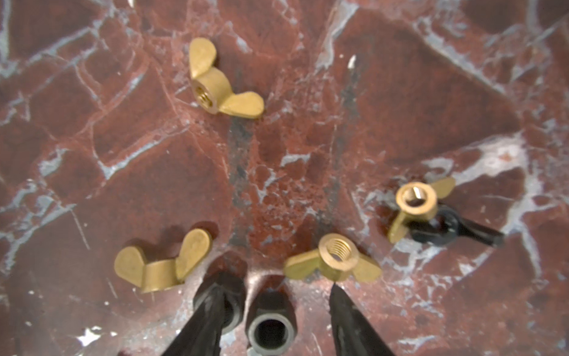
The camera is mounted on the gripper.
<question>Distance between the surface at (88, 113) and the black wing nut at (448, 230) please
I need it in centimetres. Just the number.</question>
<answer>18.1</answer>
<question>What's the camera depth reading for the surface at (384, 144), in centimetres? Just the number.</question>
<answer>10.3</answer>
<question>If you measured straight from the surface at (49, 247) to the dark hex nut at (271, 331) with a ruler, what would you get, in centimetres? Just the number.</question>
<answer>12.3</answer>
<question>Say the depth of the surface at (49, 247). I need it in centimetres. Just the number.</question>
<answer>10.1</answer>
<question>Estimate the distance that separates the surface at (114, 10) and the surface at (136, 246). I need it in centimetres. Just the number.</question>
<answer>10.4</answer>
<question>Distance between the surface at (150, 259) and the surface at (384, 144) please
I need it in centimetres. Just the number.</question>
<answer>13.2</answer>
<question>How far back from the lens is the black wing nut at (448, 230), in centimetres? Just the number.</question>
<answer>10.4</answer>
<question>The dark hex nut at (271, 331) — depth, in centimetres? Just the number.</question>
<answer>10.5</answer>
